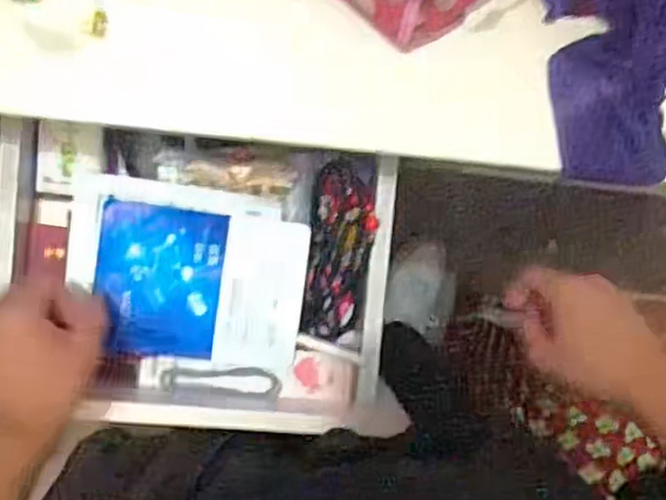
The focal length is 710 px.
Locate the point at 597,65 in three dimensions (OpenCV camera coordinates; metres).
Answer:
(0.196, -0.137, 0.525)

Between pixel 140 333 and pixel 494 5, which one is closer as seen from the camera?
pixel 494 5

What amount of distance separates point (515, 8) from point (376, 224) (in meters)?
0.198

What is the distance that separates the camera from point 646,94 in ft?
1.718

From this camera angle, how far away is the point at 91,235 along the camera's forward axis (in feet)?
1.854

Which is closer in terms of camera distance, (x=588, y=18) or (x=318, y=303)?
(x=588, y=18)

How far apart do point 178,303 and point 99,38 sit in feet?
0.693

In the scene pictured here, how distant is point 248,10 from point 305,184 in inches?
5.99

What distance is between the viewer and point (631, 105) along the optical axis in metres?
0.527

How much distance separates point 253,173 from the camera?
1.966ft

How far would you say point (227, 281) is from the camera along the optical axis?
0.575 meters

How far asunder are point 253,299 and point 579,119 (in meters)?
0.288

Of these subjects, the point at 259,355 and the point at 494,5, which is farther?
the point at 259,355

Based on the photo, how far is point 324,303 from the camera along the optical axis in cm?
62.3

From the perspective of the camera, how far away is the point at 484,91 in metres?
0.541

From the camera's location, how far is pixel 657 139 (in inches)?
20.77

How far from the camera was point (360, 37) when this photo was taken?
533 mm

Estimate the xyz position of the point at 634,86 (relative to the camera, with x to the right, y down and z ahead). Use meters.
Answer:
(0.222, -0.120, 0.523)

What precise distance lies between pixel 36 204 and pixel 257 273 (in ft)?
0.666

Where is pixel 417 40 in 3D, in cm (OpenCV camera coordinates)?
(5.9, -14.7, 50.0)

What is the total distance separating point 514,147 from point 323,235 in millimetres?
174
